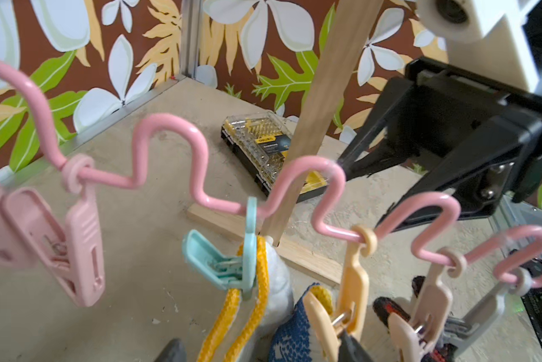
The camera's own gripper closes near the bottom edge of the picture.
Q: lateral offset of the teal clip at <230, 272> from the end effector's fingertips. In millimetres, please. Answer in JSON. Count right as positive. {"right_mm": -18}
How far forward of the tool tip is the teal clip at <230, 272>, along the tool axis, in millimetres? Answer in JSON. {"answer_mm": 47}
